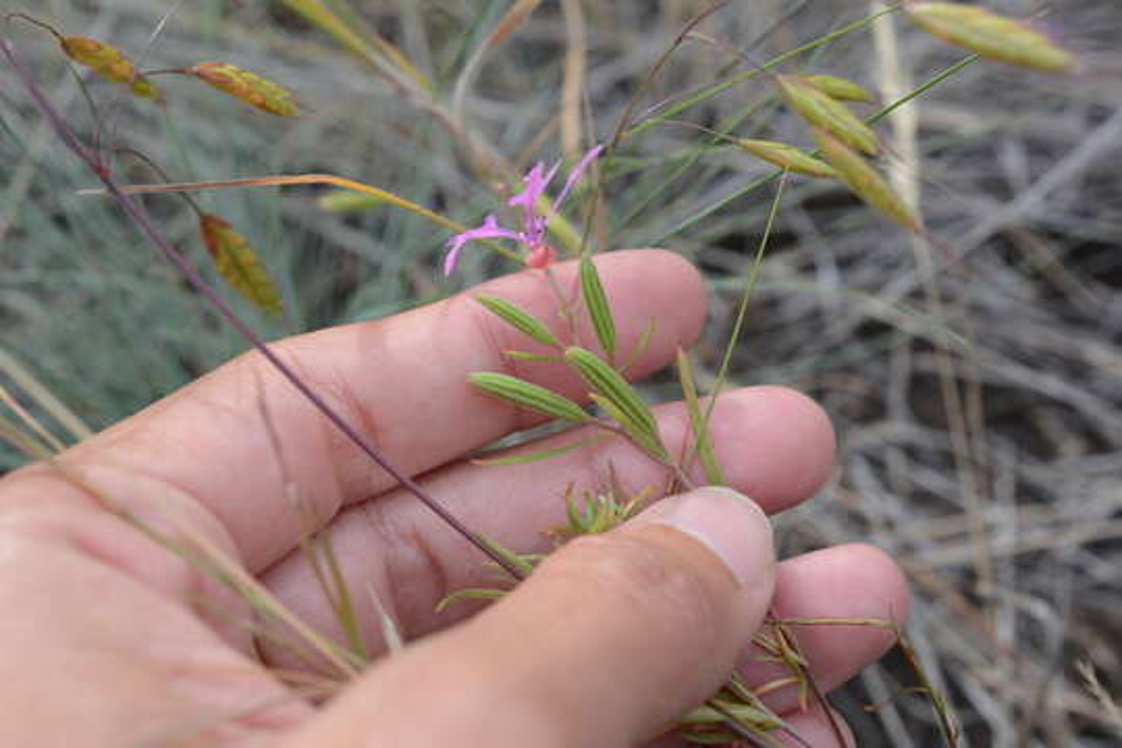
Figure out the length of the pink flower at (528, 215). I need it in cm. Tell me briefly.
It measures roughly 2.1 cm.
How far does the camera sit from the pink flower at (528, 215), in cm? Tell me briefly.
It's 16.2 cm away.
